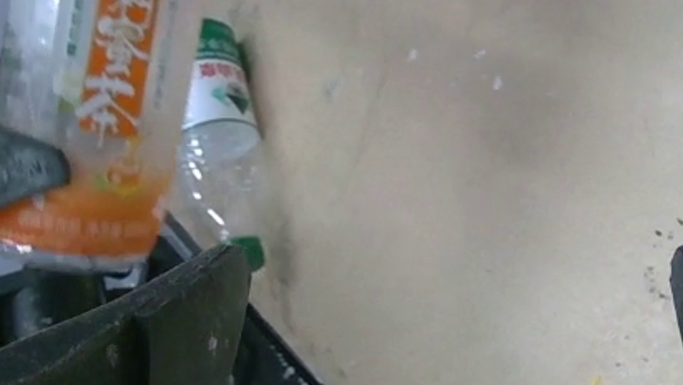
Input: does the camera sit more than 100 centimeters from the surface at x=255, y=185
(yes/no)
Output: No.
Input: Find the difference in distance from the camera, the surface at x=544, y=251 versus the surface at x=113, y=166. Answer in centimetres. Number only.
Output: 6.7
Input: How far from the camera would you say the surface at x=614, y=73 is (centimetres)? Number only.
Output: 31.3
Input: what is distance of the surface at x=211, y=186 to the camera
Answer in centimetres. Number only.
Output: 54.3
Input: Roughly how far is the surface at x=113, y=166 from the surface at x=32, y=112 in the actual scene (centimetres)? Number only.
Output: 3.2
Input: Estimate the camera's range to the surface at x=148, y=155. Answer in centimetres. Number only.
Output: 28.1
